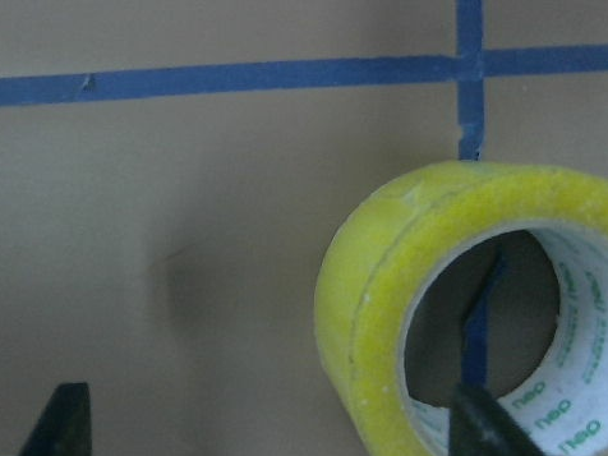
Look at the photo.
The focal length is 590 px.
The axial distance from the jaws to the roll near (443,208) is 2.2 centimeters.
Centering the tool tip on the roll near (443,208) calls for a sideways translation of 5.4 centimeters to the right.
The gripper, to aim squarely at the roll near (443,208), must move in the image up.
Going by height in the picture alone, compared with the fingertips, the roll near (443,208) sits higher.
